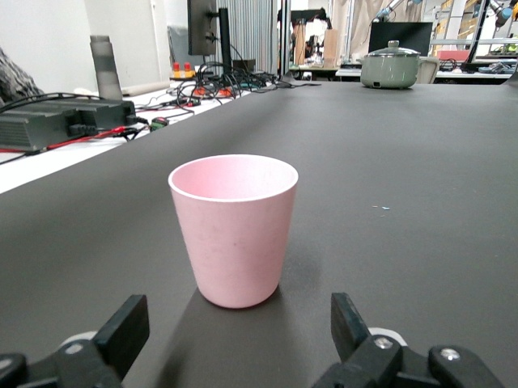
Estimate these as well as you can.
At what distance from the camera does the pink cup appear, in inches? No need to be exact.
7
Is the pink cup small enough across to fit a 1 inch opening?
no
